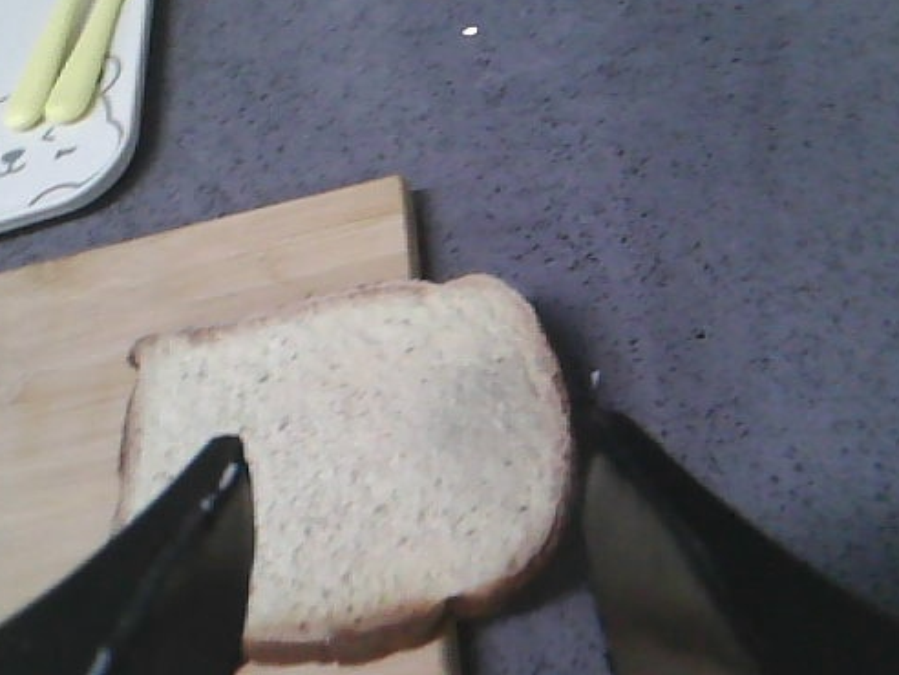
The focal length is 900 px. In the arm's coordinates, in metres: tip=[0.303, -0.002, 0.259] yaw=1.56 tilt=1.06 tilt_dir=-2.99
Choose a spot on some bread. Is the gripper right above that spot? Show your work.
Bread: at (399, 408)
Spot straight below the gripper: below the image
Error right in the image ≈ -0.042 m
Error up in the image ≈ 0.080 m
Image right, in the arm's axes = (cos(yaw), sin(yaw)) = (cos(1.56), sin(1.56)) = (0.011, 1.000)
Image up, in the arm's axes = (-sin(yaw), cos(yaw)) = (-1.000, 0.011)
Move = error right × image right + error up × image up = -0.042 × (0.011, 1.000) + 0.080 × (-1.000, 0.011) = (-0.080, -0.041) m
Goal = tip + move = (0.303, -0.002) + (-0.080, -0.041) = (0.223, -0.043) m
Distance to move = √((-0.080)² + (-0.041)²) = 0.090 m
Lined up (within 0.02 m)? 0.090 ≥ 0.02, so no
